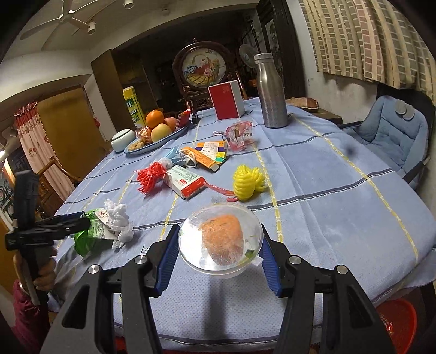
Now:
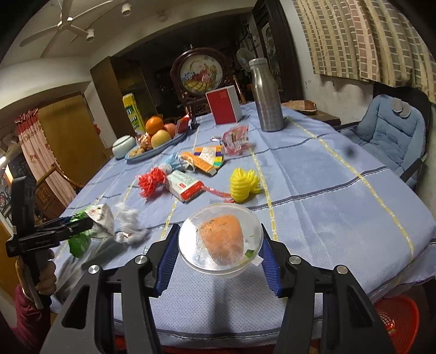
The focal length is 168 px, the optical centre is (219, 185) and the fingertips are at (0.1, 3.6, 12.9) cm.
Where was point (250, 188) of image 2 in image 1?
[254, 186]
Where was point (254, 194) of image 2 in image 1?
[259, 193]
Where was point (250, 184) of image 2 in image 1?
[255, 182]
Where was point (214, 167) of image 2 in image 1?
[216, 163]
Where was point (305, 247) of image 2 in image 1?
[312, 250]
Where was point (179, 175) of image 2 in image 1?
[179, 171]
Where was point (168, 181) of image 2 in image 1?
[168, 176]
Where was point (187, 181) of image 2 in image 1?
[188, 177]
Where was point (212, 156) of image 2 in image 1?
[214, 151]
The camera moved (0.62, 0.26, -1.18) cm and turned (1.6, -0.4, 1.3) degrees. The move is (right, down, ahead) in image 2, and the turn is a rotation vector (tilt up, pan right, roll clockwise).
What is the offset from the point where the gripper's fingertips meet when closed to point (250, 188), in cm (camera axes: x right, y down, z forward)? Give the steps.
Match in image 1: (254, 186)
Lens distortion: small
Corrected for the turn = (254, 186) rotated by (-1.6, 0.4, -1.3) degrees = (255, 190)
Shift in x = 255 - 250 = 5 px, too small to triangulate
Estimated depth ≈ 23.6 cm
Right of the camera = (x - centre x) · depth / focal length = (250 - 219) · 23.6 / 168 = 4.4 cm
Down from the camera = (y - centre y) · depth / focal length = (188 - 185) · 23.6 / 168 = 0.4 cm
Offset = (right, down, depth) - fingertips = (4.4, 0.4, 23.6) - (0.1, 3.6, 12.9) = (4.3, -3.2, 10.7) cm
If I closed now, would that point be between the fingertips? no
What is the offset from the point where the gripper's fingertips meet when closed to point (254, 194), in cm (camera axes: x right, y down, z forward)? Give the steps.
Match in image 1: (259, 193)
Lens distortion: small
Corrected for the turn = (259, 193) rotated by (-1.6, 0.4, -1.3) degrees = (261, 197)
Shift in x = 261 - 254 = 7 px, too small to triangulate
Estimated depth ≈ 25.0 cm
Right of the camera ≈ 5.4 cm
Down from the camera ≈ 1.4 cm
Offset = (right, down, depth) - fingertips = (5.4, 1.4, 25.0) - (0.1, 3.6, 12.9) = (5.3, -2.2, 12.1) cm
If I closed now, would that point be between the fingertips? no
